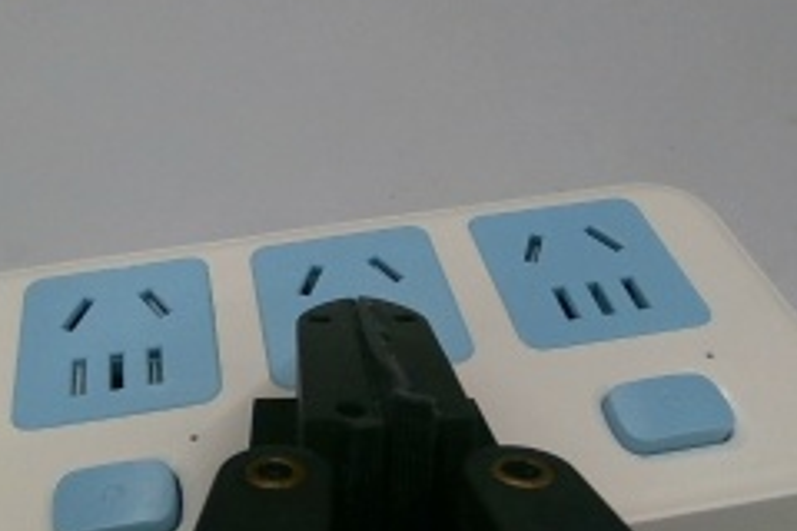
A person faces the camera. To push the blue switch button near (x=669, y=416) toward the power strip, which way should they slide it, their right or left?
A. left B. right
B. right
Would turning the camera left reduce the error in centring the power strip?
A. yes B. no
A. yes
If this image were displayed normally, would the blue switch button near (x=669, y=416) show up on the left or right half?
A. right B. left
A. right
